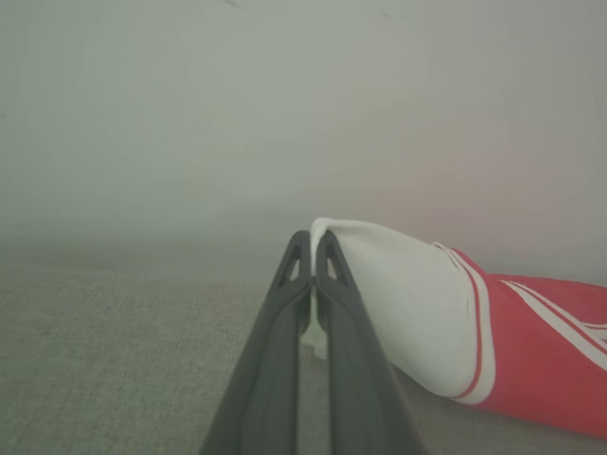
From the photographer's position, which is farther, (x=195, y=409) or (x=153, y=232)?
(x=153, y=232)

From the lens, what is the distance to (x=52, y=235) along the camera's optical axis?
1.242 feet

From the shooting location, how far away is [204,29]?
243mm

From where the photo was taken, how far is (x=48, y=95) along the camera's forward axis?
11.03 inches

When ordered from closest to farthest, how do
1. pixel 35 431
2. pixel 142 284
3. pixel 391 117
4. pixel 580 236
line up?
pixel 35 431 → pixel 142 284 → pixel 391 117 → pixel 580 236

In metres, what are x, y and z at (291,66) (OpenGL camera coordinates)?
(-0.011, 0.136, -0.256)

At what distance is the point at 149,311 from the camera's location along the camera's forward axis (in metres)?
0.208

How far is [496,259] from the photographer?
38.0 cm

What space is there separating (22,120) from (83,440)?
0.991 ft

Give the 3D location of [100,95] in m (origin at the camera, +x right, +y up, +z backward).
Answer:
(-0.182, 0.119, -0.278)

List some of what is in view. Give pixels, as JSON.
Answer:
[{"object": "garment", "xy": [559, 361]}]

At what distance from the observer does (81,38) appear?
0.820 feet

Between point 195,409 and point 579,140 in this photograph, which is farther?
point 579,140

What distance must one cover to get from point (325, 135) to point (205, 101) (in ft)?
0.369

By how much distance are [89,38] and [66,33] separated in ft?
0.061

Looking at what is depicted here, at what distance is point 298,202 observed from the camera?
33.9 cm

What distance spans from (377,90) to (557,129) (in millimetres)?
184

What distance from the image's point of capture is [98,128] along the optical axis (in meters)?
0.297
